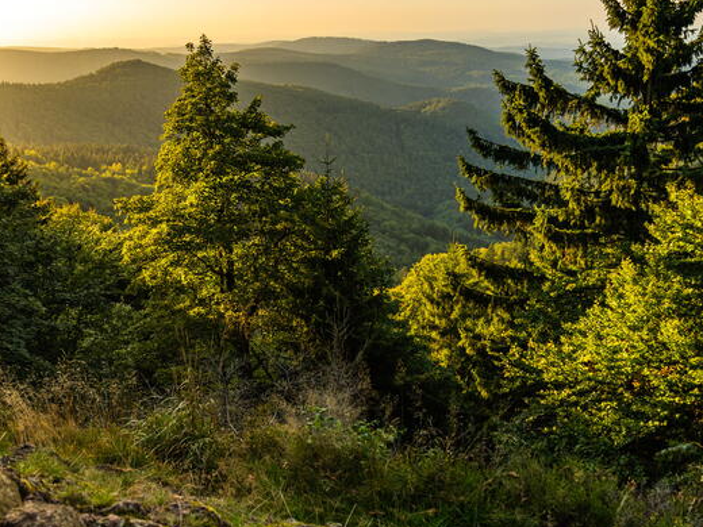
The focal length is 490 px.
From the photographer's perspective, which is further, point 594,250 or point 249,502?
point 594,250

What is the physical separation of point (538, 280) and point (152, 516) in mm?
13606

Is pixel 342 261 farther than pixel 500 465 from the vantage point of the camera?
Yes

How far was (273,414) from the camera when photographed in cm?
539

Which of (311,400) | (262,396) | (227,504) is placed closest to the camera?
(227,504)

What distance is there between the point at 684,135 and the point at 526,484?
10.8 metres

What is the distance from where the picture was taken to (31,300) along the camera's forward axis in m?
10.8

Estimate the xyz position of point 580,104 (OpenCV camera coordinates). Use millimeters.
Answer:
(5734, -4091, 13182)

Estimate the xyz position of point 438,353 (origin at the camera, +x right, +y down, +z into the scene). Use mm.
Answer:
(3719, 3937, 23176)

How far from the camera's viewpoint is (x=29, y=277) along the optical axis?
11.9 meters

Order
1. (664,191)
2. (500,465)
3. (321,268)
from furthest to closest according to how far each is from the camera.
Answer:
(321,268) > (664,191) > (500,465)

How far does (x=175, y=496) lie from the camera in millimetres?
3151

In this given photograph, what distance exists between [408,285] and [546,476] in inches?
1249

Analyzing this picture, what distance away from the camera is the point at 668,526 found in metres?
4.10

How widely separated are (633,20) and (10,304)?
54.1ft

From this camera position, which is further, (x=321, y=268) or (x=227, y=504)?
(x=321, y=268)

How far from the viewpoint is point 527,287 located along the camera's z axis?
48.3ft

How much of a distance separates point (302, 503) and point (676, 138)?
12.3 m

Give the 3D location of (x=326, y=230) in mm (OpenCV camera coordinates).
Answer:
(-897, -1112, 16157)

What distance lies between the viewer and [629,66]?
42.1ft

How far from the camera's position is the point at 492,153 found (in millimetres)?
13613

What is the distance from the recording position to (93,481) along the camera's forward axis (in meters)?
3.25

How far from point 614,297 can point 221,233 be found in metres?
9.46
